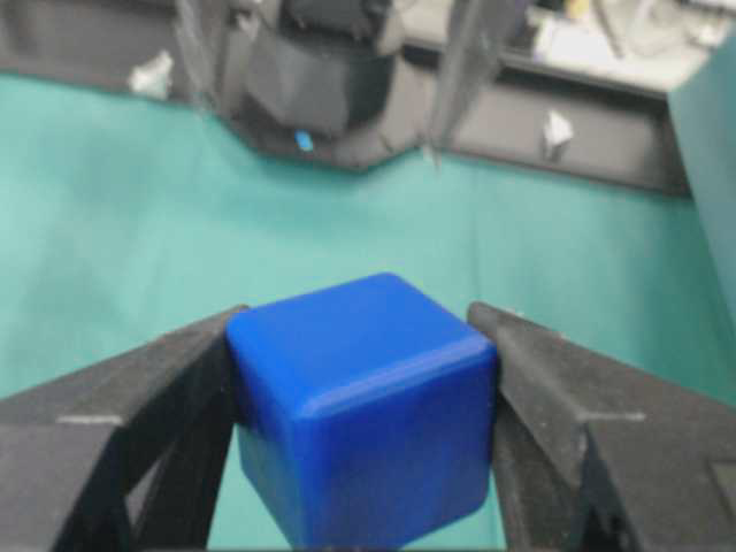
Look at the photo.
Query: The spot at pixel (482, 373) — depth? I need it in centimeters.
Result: 13.2
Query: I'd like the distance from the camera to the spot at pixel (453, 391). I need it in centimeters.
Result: 13.0
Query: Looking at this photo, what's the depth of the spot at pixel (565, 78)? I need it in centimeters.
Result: 72.1
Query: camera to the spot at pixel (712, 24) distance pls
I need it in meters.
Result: 1.581
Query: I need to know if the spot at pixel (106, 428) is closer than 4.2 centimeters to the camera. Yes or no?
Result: no
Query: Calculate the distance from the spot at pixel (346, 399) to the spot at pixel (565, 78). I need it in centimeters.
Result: 67.0
